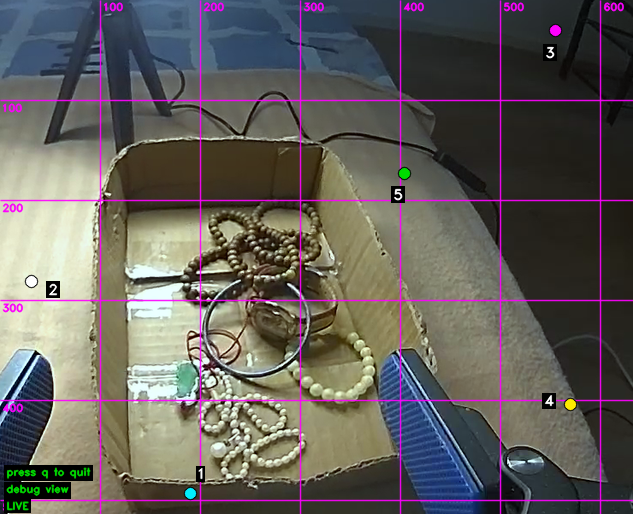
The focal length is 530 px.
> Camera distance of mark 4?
Around 35.8 cm
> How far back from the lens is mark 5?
Around 51.7 cm
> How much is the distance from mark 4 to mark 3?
Around 195.5 cm
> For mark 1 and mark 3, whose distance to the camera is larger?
Mark 3
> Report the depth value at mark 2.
Around 33.9 cm
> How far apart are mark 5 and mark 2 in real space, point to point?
Around 35.7 cm
